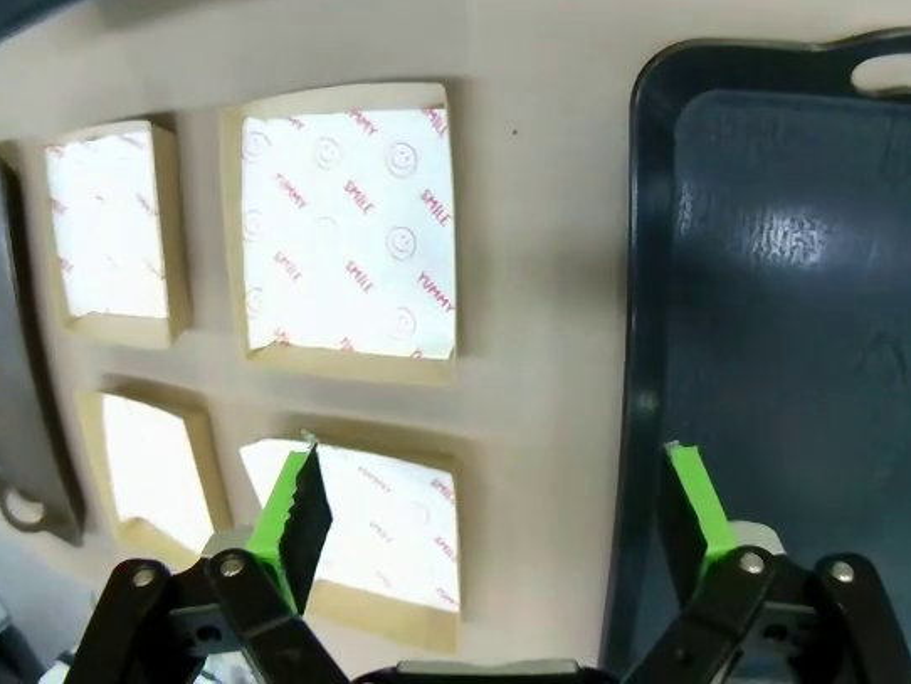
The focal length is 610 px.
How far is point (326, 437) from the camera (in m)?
0.366
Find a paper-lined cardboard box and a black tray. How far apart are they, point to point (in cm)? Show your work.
Paper-lined cardboard box: at (337, 172), depth ~ 32.0 cm
Black tray: at (822, 305), depth ~ 25.7 cm
Offset across the image ~ 25.0 cm
Depth offset = 32.0 - 25.7 = 6.3 cm
Distance = sqrt(offset across the image**2 + depth offset**2) = sqrt(25.0**2 + 6.3**2) = 25.8 cm
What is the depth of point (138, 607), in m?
0.083
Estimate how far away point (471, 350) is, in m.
0.322
